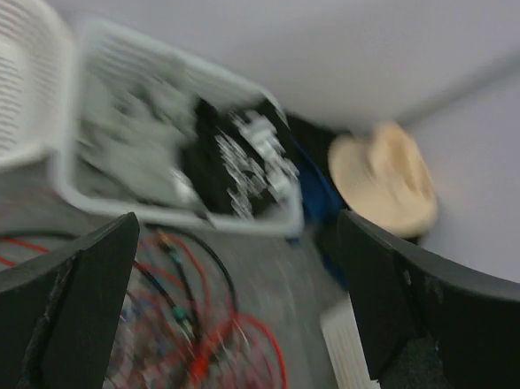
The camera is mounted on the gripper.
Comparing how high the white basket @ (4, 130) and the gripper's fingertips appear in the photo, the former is higher.
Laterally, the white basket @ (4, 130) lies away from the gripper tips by 28.4 centimetres to the left.
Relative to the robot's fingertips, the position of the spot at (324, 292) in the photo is lower.
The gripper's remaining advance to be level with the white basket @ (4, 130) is 22.9 centimetres.
